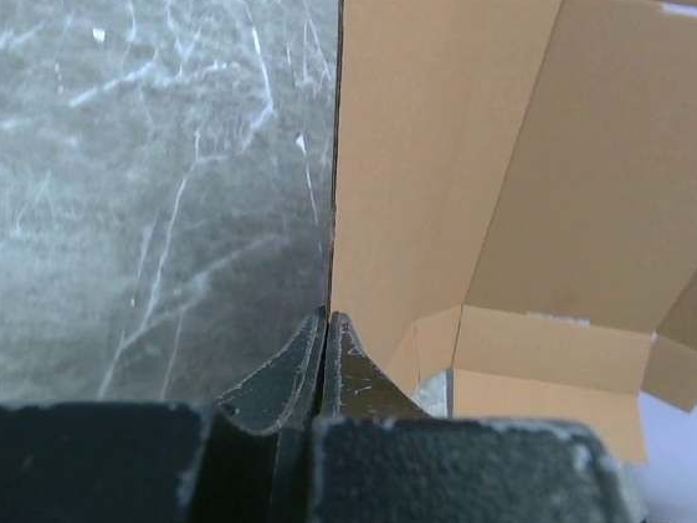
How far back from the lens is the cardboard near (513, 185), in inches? I'd say 12.2 inches.
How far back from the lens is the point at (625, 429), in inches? I'd say 16.9 inches.
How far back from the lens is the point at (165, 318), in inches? I'd say 11.0 inches.
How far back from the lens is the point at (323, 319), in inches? I'd say 5.2 inches.
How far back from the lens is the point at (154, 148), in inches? I'd say 12.6 inches.
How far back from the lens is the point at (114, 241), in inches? I'd say 10.8 inches.
